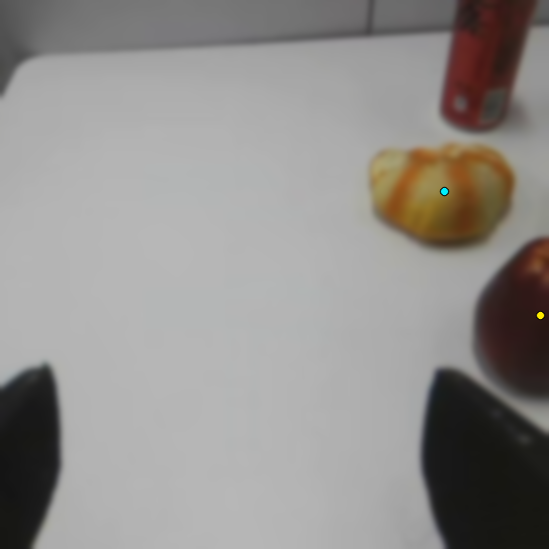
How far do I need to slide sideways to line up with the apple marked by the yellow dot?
161 millimeters to the right

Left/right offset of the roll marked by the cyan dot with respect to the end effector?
144 millimeters to the right

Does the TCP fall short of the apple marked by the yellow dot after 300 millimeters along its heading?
no

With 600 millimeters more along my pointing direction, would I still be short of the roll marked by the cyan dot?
no

